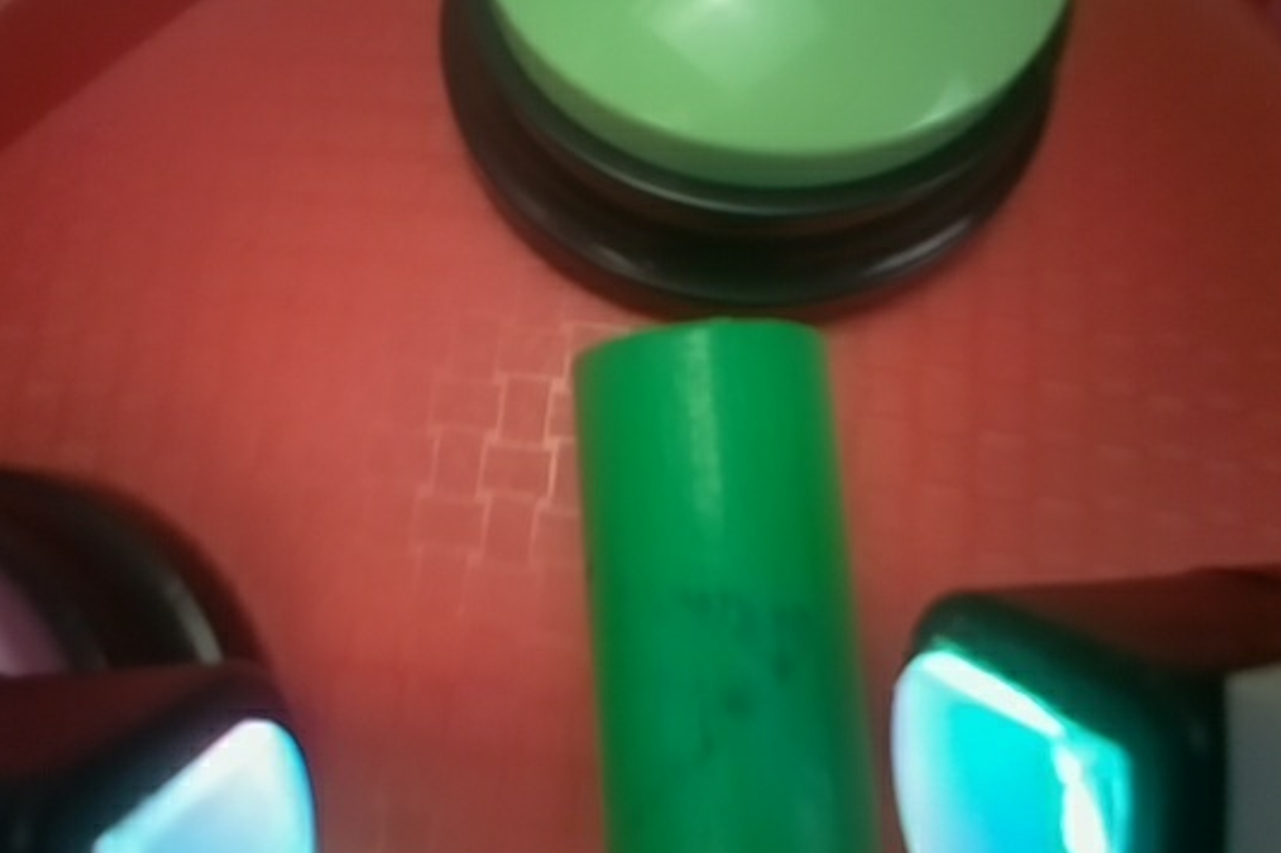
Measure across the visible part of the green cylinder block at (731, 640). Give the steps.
Real span ≈ 2.8 cm
Opposite edges: (595, 651), (856, 631)
Span in pixels = √((856 - 595)² + (651 - 631)²) = 262 px
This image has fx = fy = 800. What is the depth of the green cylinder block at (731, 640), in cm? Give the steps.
Depth = focal length · real span / span in pixels = 800 · 2.8 / 262 = 8.5 cm
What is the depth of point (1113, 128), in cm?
12.0
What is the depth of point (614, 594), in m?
0.085
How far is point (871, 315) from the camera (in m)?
0.115
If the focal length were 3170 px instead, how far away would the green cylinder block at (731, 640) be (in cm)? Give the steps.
Depth = focal length · real span / span in pixels = 3170 · 2.8 / 262 = 33.9 cm
